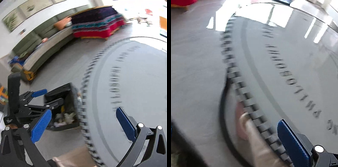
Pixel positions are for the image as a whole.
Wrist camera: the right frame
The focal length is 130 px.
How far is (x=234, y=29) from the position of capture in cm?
29.7

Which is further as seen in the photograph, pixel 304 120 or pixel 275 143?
pixel 304 120

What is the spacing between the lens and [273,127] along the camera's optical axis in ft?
0.61

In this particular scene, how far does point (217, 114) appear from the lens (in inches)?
22.59

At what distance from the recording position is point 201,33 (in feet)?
2.90

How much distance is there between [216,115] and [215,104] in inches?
2.23

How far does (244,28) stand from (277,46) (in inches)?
3.71

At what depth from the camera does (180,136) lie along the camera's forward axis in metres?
0.32

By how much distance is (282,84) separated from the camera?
9.42 inches

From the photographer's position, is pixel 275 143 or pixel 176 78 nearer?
pixel 275 143

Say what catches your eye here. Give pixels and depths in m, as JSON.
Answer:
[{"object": "round table", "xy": [309, 58], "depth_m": 0.319}]

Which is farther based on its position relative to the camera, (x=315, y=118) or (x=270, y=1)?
(x=270, y=1)

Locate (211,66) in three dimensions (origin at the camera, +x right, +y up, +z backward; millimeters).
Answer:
(-248, 102, -726)

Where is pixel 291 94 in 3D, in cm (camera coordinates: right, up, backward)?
(6.9, -1.9, -23.2)

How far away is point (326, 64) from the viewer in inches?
13.30

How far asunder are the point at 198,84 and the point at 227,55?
466mm

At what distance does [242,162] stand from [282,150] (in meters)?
0.40

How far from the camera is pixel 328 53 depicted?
0.38m
